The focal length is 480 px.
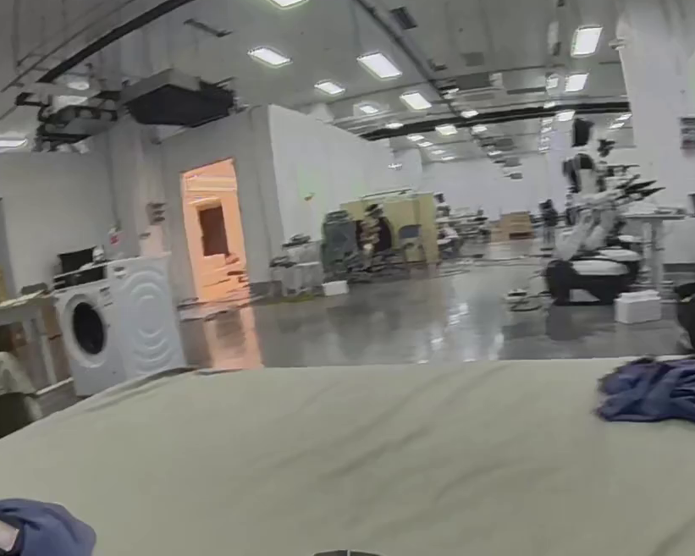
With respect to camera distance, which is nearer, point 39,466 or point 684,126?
point 39,466

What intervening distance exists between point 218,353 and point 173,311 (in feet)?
2.989

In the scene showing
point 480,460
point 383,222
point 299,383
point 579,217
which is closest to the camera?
point 480,460

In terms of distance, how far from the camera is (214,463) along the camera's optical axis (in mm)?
634

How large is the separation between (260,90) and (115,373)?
631.5 centimetres

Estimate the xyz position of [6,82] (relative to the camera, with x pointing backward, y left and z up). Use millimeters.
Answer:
(-5712, 4971, 3131)

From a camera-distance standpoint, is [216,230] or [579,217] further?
[216,230]

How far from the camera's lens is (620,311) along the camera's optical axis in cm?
300.9

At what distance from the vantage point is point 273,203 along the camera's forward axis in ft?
23.669

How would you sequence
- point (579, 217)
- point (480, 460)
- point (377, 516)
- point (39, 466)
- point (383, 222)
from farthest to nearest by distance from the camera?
1. point (383, 222)
2. point (579, 217)
3. point (39, 466)
4. point (480, 460)
5. point (377, 516)

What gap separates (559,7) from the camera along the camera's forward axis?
21.001 feet

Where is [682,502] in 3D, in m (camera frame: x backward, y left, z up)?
(-0.369, -0.340, -0.210)

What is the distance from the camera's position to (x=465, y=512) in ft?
1.433

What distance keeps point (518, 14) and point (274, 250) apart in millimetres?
5447

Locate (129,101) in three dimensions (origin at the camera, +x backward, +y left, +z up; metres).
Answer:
(-6.464, 3.162, 2.703)

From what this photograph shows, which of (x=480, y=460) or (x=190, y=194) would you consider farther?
(x=190, y=194)

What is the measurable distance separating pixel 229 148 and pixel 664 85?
20.435ft

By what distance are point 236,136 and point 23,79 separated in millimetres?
3424

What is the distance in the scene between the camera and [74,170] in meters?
7.132

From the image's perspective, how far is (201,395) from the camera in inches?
38.99

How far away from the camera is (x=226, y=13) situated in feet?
21.489

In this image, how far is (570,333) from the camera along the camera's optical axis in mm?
2980

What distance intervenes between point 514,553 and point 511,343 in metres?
2.793
